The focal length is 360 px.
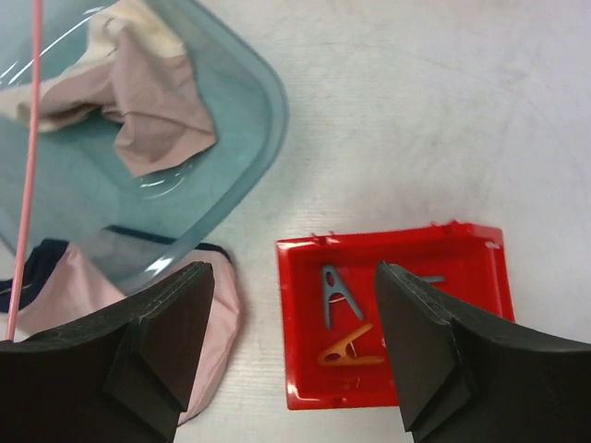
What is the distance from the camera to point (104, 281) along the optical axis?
0.260 metres

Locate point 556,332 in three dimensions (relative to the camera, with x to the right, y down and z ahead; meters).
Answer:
(0.223, 0.096, 0.305)

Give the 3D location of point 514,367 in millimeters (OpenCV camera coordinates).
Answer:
(35, 24, 57)

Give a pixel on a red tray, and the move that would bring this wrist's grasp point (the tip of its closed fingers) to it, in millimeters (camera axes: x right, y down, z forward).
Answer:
(305, 378), offset (11, 93, 106)

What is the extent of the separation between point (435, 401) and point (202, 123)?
1.087 ft

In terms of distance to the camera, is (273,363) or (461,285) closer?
(461,285)

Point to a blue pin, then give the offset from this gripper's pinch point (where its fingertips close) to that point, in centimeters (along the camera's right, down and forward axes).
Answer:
[331, 293], offset (3.6, 4.6, 16.9)

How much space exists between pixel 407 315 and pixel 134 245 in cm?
32.2

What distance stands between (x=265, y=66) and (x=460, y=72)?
195mm

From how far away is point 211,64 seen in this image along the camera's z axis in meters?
0.386

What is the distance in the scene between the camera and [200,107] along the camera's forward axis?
36.6 centimetres

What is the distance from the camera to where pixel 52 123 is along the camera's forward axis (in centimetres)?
36.2

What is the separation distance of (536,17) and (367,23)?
162 millimetres

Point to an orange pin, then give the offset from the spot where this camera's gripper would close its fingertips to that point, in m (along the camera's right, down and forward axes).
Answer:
(346, 351), offset (0.049, 0.094, 0.162)

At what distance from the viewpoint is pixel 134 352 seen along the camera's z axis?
79mm

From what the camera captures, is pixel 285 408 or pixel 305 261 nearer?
pixel 305 261

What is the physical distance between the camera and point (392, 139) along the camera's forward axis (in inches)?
13.80

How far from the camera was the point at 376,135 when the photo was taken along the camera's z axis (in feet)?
1.159

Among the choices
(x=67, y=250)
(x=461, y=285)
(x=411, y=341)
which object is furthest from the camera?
(x=461, y=285)

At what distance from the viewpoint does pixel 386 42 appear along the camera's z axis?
14.46 inches
